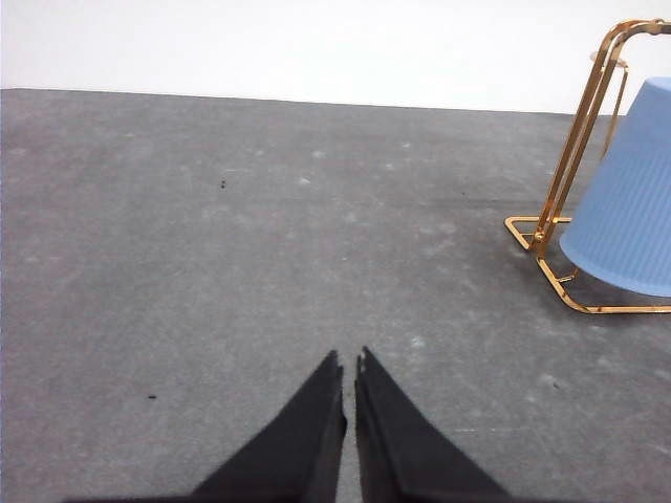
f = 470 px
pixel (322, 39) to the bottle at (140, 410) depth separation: no bottle in view
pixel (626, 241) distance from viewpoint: 277 millimeters
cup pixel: (628, 204)
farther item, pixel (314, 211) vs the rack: pixel (314, 211)
